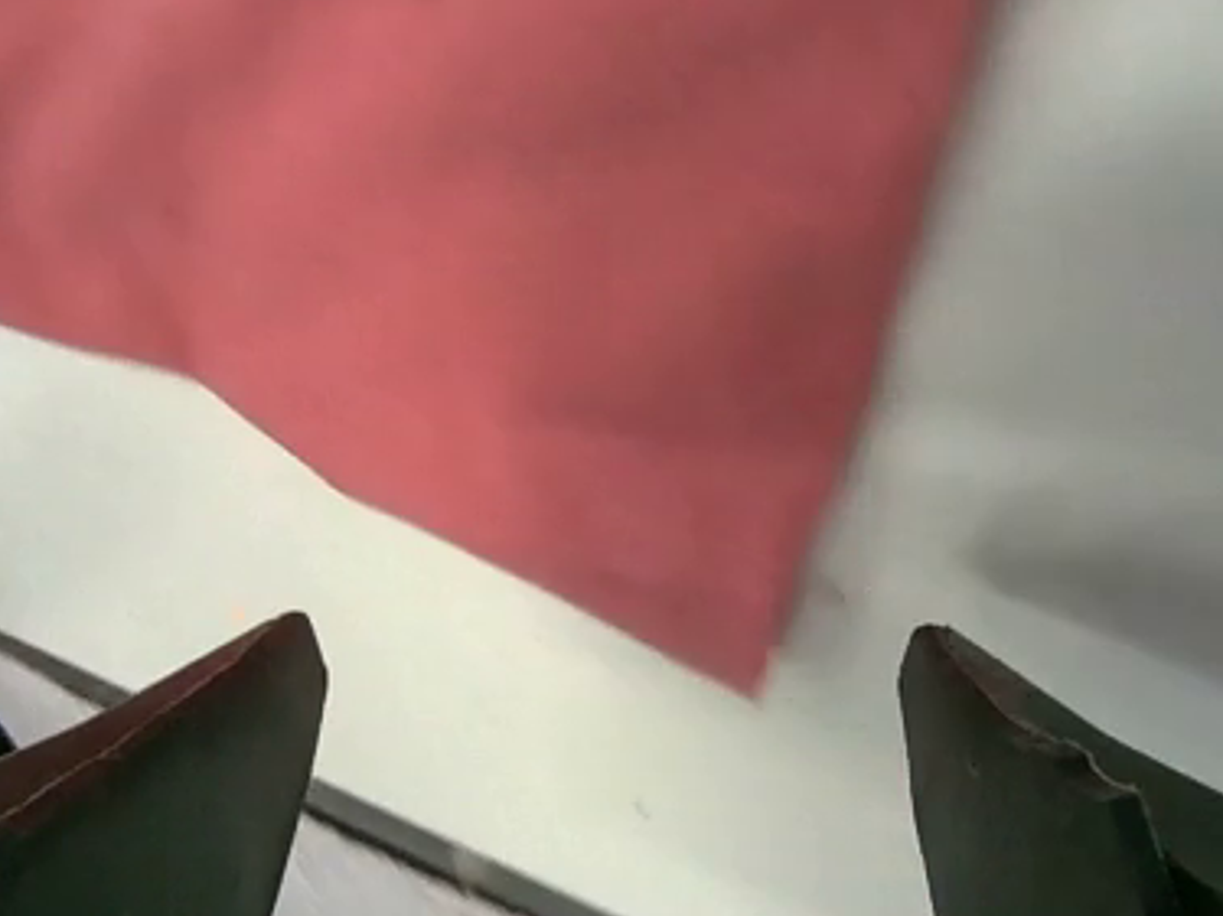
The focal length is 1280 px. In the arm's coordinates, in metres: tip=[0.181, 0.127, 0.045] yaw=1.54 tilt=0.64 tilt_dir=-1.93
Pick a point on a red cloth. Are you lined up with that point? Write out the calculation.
Red cloth: at (454, 83)
Going straight down, the gripper lands at: (740, 522)
Offset right in the image ≈ -0.043 m
Offset up in the image ≈ 0.050 m
Image right, in the arm's axes = (cos(yaw), sin(yaw)) = (cos(1.54), sin(1.54)) = (0.031, 1.000)
Image up, in the arm's axes = (-sin(yaw), cos(yaw)) = (-1.000, 0.031)
Move = offset right * image right + offset up * image up = -0.043 * (0.031, 1.000) + 0.050 * (-1.000, 0.031) = (-0.051, -0.041) m
Target = tip + move = (0.181, 0.127) + (-0.051, -0.041) = (0.130, 0.086) m
Distance to move = sqrt((-0.051)^2 + (-0.041)^2) = 0.065 m
Lined up (within 0.02 m)? 0.065 >= 0.02, so no
